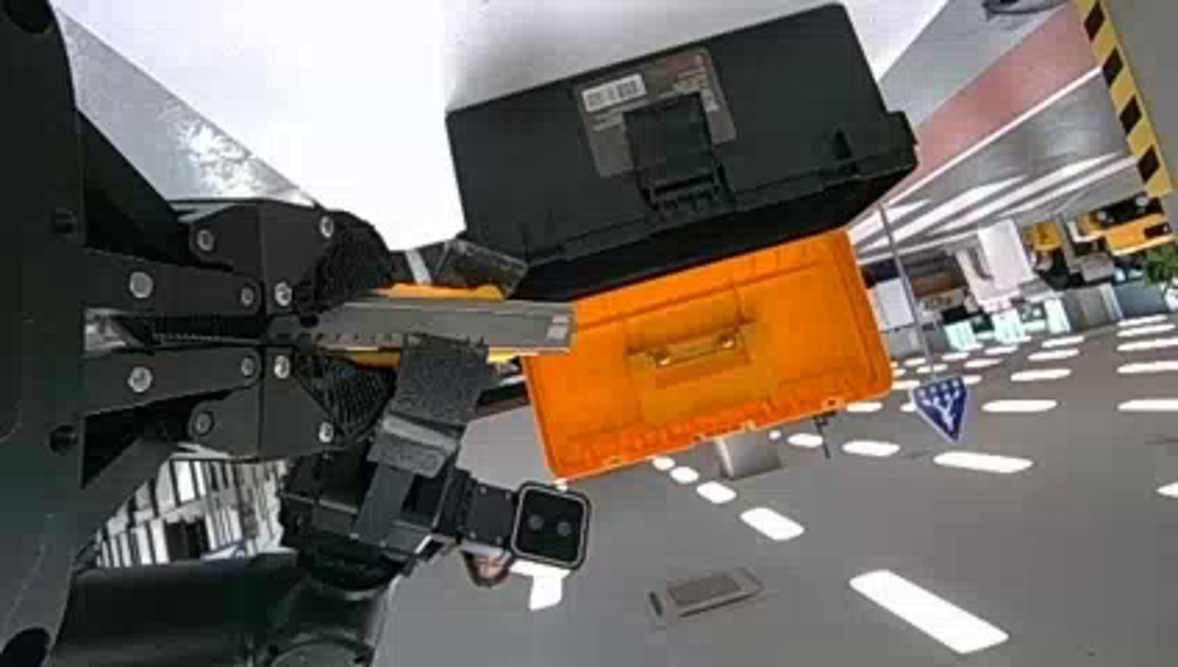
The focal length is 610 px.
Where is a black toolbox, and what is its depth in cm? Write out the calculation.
Position in the image: (709, 151)
Edges: (469, 217), (881, 103)
Span in pixels = √((881 − 469)² + (217 − 103)²) = 427 px
Real span ≈ 32.4 cm
Depth = focal length × real span / span in pixels = 610 × 32.4 / 427 = 46.3 cm
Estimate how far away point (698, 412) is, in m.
0.641
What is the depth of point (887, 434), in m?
7.757
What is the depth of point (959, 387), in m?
4.731
